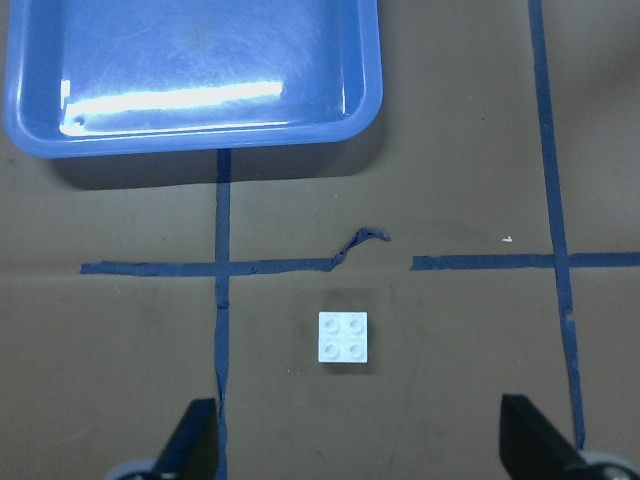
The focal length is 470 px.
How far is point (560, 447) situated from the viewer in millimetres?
113

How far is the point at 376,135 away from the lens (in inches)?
13.42

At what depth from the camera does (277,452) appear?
30.9 cm

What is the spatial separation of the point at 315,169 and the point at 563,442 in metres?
0.253

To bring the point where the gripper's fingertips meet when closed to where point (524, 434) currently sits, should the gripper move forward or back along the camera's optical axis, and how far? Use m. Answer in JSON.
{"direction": "back", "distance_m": 0.033}

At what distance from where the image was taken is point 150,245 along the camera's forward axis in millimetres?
332

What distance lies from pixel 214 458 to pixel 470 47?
13.12 inches

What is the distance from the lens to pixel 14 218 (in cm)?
33.7

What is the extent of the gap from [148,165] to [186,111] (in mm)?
49

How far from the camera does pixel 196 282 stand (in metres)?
0.327

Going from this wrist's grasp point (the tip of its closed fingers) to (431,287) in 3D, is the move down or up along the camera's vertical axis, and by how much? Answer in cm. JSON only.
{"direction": "up", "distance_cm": 2.5}

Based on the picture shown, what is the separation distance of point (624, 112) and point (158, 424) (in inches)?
15.72

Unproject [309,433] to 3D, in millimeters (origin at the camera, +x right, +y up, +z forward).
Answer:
(-8, -129, 310)

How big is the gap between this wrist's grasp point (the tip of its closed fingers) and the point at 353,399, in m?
0.161

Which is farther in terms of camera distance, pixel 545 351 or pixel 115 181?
pixel 115 181

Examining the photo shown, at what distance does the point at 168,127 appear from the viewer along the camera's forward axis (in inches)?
13.60

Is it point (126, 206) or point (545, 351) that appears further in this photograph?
point (126, 206)

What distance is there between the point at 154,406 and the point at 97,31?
28.5 cm

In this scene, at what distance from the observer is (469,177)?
335 millimetres

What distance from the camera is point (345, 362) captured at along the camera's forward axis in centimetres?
31.7

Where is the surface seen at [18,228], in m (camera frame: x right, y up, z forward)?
(-0.220, 0.008, 0.336)

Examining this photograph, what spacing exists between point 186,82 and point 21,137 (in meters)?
0.119

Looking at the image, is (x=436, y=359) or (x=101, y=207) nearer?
(x=436, y=359)

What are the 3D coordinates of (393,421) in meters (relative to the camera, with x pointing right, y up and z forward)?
(0.048, -0.121, 0.310)

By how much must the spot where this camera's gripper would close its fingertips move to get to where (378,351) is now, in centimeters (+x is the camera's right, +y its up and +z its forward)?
(2.7, -1.9, 15.8)
